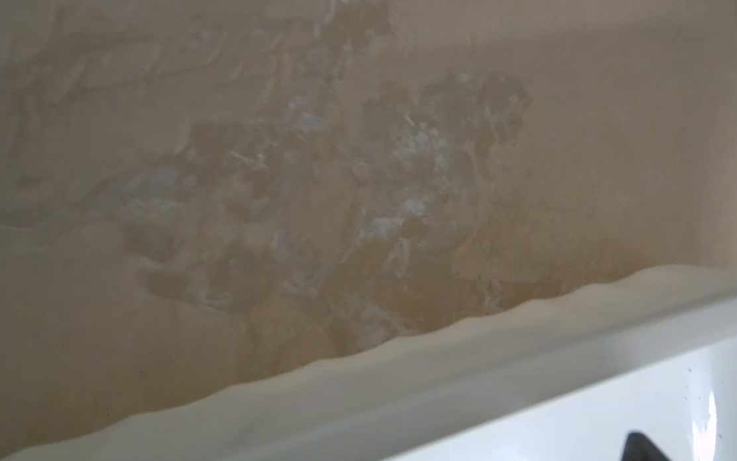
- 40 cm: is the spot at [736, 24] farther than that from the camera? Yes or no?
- no
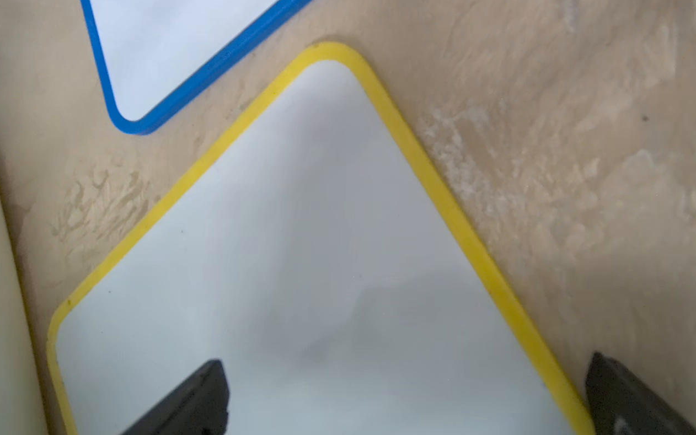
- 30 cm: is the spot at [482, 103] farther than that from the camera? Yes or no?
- no
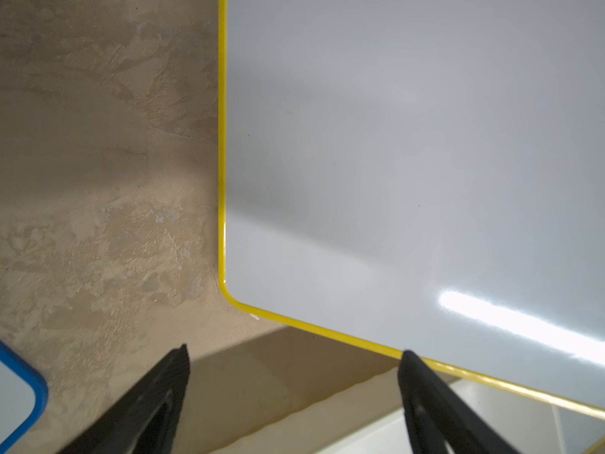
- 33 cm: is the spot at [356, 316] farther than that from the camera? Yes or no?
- no
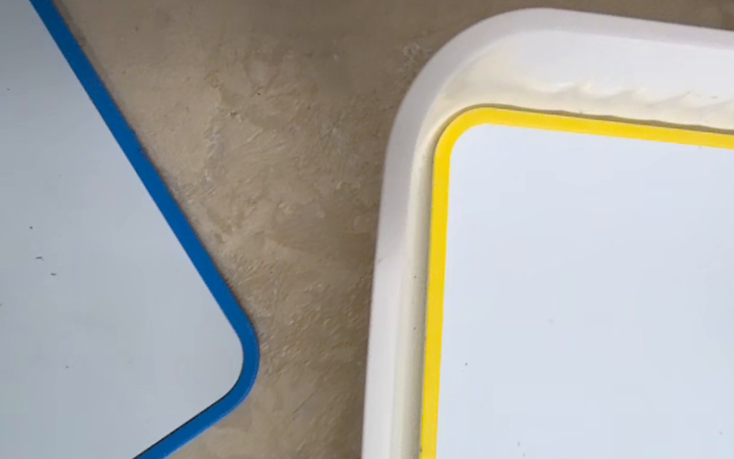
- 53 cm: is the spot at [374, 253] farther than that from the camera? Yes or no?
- no
